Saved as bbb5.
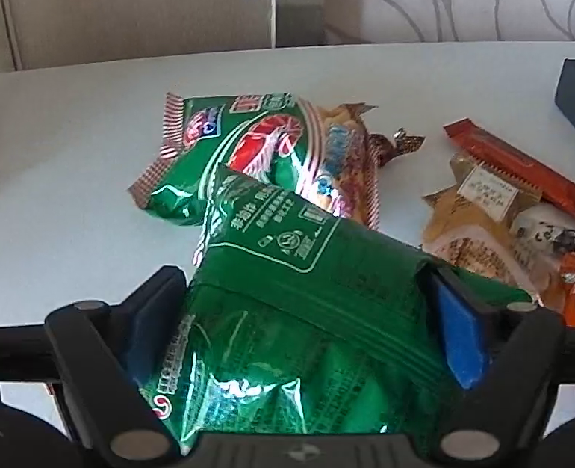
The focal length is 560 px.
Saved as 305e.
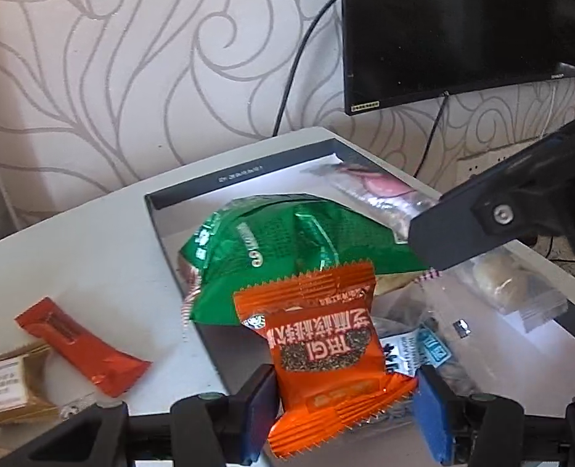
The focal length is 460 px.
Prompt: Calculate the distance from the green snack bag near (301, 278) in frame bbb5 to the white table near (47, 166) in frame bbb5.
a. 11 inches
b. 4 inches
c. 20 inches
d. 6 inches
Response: a

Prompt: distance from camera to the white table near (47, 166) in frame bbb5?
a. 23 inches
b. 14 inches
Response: b

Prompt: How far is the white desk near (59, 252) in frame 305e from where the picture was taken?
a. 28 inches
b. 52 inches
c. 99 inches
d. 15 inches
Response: d

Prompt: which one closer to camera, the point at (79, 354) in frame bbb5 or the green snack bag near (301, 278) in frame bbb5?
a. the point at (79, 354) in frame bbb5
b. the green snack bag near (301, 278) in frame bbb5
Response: a

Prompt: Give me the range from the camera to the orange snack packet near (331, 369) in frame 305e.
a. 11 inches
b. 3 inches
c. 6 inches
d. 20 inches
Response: c

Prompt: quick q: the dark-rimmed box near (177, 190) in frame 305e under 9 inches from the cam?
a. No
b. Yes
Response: a

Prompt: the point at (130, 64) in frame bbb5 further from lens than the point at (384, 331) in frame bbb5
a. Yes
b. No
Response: a

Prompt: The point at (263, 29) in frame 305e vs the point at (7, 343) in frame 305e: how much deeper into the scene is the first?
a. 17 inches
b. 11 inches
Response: b

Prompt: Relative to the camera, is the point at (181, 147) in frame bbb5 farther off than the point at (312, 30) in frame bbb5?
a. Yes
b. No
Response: b

